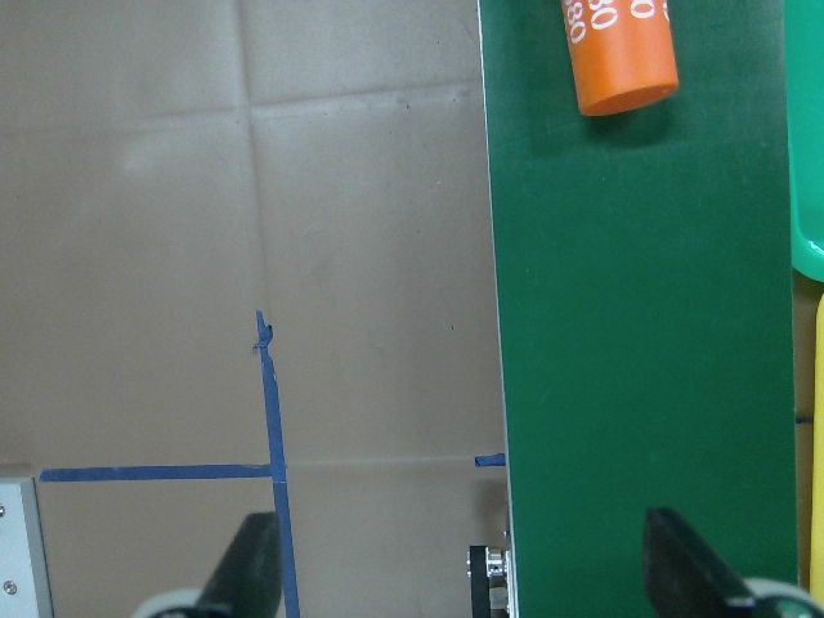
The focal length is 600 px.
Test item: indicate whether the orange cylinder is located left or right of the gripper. Right.
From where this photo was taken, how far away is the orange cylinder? About 26.4 cm.
